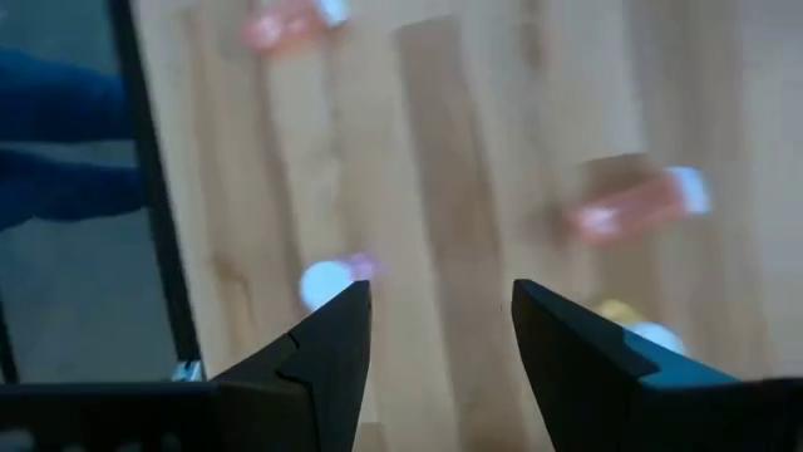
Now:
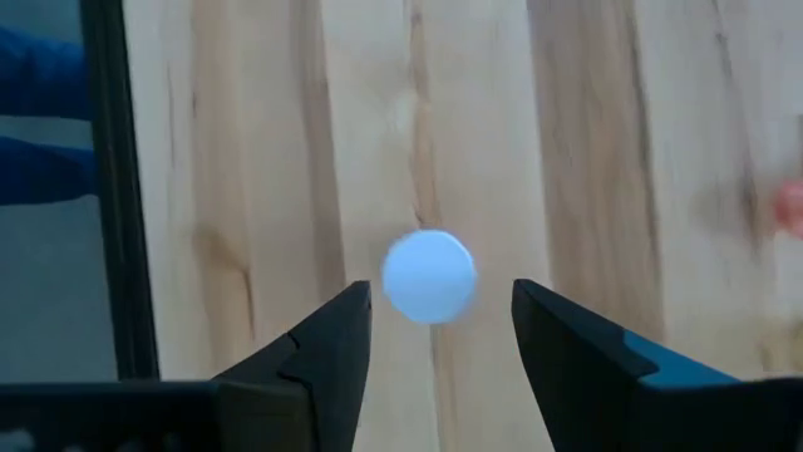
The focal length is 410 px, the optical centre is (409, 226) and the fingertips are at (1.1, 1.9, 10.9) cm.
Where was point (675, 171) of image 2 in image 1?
[508, 201]
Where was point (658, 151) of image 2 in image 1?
[497, 189]
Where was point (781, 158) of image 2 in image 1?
[572, 191]
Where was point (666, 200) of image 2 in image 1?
[504, 220]
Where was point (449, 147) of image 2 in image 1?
[361, 194]
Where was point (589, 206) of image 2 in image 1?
[453, 227]
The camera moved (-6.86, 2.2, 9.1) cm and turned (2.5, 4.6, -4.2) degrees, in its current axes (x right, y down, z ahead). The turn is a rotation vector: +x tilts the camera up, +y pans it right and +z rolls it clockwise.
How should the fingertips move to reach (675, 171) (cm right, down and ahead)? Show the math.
Match in image 1: (508, 201)
Lens distortion: small
Corrected for the turn = (508, 201) rotated by (-2.5, -4.6, 4.2) degrees = (475, 225)
Parallax in x = 475 - 675 = -200 px
Pixels from centre = 475 - 409 = 66 px
Depth = (focal length * move right - pixels from centre * move ahead) / parallax = (410 * (-6.86) - 66 * 9.1) / (-200) = (-2812.6 - 600.6) / (-200) = -3413.2 / (-200) = 17.1 cm
Right of the camera = (x - centre x) * depth / focal length = (675 - 409) * 17.1 / 410 = 11.1 cm
Down from the camera = (y - centre y) * depth / focal length = (171 - 226) * 17.1 / 410 = -2.3 cm
Offset = (right, down, depth) - fingertips = (11.1, -2.3, 17.1) - (1.1, 1.9, 10.9) = (10.0, -4.2, 6.2) cm
Between the fingers? no
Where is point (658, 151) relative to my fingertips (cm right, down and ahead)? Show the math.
Match in image 1: (497, 189)
Lens distortion: small
Corrected for the turn = (497, 189) rotated by (-2.5, -4.6, 4.2) degrees = (465, 213)
Parallax in x = 465 - 658 = -193 px
Pixels from centre = 465 - 409 = 56 px
Depth = (focal length * move right - pixels from centre * move ahead) / parallax = (410 * (-6.86) - 56 * 9.1) / (-193) = (-2812.6 - 509.6) / (-193) = -3322.2 / (-193) = 17.2 cm
Right of the camera = (x - centre x) * depth / focal length = (658 - 409) * 17.2 / 410 = 10.4 cm
Down from the camera = (y - centre y) * depth / focal length = (151 - 226) * 17.2 / 410 = -3.1 cm
Offset = (right, down, depth) - fingertips = (10.4, -3.1, 17.2) - (1.1, 1.9, 10.9) = (9.3, -5.0, 6.3) cm
Between the fingers? no
